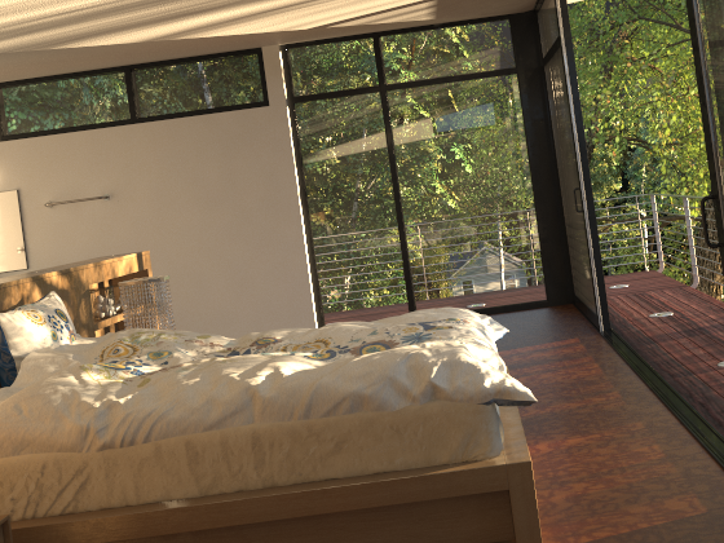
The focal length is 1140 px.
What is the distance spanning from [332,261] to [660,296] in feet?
8.94

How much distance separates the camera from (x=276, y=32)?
7.18 metres

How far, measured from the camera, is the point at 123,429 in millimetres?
3752

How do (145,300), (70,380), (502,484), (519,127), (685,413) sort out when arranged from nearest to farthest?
1. (502,484)
2. (70,380)
3. (685,413)
4. (145,300)
5. (519,127)

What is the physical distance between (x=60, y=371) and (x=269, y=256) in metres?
5.48

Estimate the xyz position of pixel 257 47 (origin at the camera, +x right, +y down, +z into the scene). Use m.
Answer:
(-0.86, -1.86, 9.45)

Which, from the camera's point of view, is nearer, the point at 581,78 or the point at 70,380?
the point at 70,380

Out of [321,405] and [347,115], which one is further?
[347,115]

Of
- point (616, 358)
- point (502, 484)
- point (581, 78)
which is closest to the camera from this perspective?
point (502, 484)

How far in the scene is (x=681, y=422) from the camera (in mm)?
4823

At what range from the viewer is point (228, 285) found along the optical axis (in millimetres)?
9694

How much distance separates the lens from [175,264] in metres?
9.71

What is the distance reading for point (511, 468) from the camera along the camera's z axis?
3555 mm

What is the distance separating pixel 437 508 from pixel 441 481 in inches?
5.2

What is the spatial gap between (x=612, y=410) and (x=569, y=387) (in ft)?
2.32

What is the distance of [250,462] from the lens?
371cm

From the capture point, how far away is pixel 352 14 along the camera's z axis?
715 cm

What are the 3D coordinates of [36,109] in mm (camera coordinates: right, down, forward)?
(-2730, -1375, 9800)

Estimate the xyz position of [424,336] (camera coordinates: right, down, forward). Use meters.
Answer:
(0.23, 0.24, 4.28)

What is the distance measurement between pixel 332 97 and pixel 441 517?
636cm

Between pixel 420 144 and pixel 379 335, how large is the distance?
17.2 feet

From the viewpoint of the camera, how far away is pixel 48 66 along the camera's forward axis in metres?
7.81
